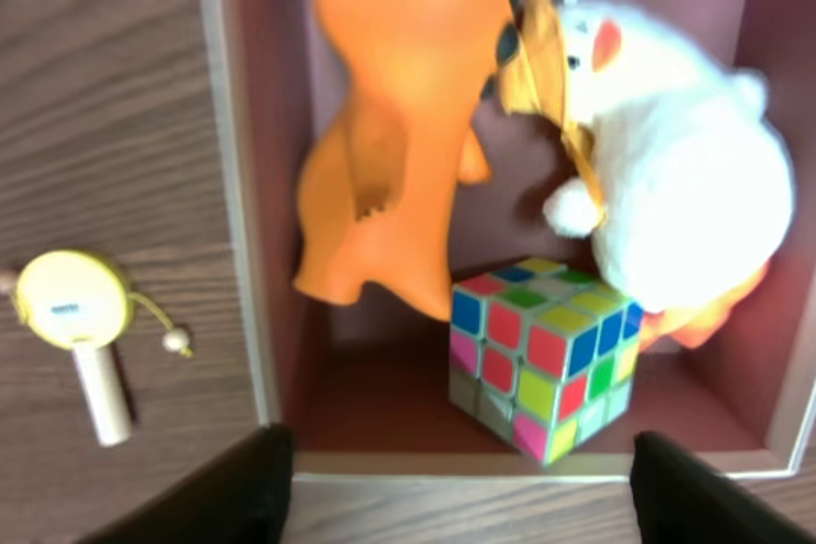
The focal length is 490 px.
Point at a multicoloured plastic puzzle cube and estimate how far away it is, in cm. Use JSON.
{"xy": [546, 325], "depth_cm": 16.9}
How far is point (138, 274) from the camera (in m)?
0.24
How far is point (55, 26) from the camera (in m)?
0.20
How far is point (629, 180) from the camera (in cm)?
16.5
